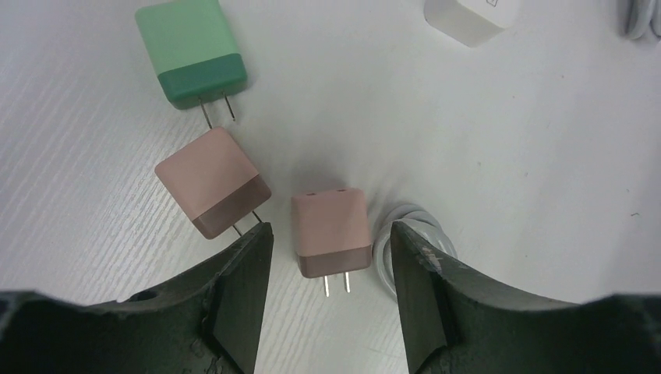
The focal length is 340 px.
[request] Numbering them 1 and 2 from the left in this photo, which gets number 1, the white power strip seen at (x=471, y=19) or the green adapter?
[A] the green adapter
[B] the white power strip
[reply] [A]
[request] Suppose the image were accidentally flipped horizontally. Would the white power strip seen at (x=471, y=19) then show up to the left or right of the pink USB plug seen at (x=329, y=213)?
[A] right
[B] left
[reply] [B]
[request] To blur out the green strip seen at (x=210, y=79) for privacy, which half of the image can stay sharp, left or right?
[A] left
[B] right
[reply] [B]
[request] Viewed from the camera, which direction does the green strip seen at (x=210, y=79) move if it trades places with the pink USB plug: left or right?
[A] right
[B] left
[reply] [A]
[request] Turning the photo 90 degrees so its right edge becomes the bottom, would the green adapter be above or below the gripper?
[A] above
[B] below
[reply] [A]
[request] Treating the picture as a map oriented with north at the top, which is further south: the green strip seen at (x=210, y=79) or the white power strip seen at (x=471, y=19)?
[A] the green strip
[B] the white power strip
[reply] [A]
